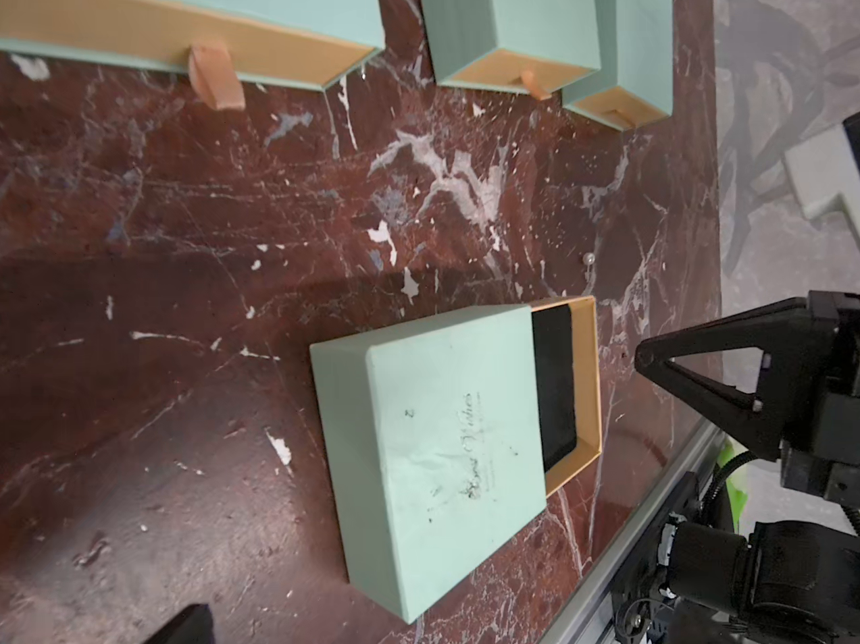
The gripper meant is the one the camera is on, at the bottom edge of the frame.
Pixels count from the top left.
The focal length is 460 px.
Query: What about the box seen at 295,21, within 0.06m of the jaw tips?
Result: No.
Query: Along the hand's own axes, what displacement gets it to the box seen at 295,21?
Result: Left 0.037m, up 0.110m, forward 0.081m.
